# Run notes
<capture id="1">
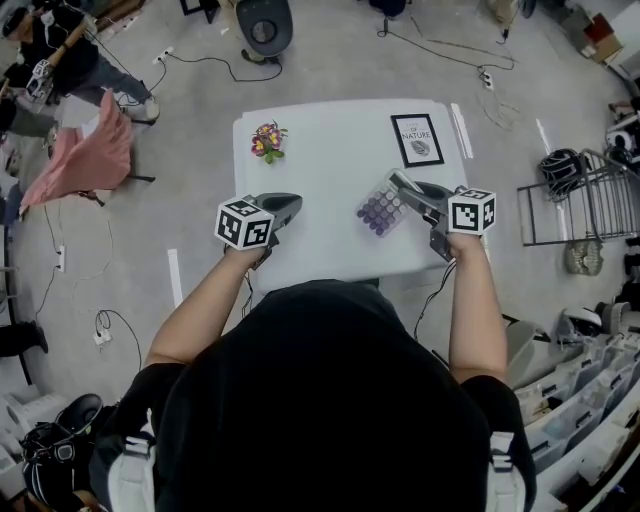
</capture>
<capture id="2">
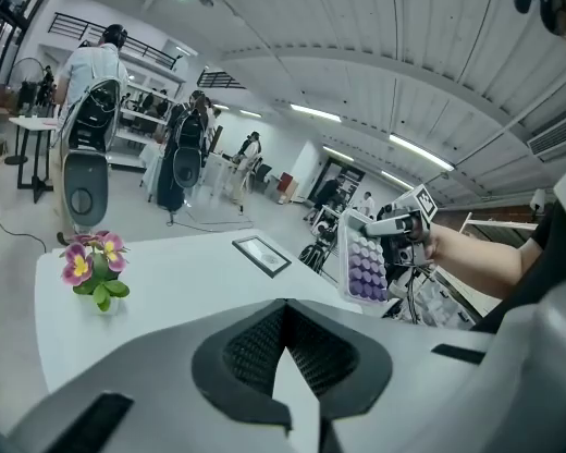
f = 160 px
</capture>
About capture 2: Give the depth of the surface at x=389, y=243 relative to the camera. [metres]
0.31 m
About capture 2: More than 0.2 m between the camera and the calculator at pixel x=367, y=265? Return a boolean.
true
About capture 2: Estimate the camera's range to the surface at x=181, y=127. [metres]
1.41 m
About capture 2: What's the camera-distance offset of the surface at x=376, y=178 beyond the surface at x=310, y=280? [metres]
3.65 m
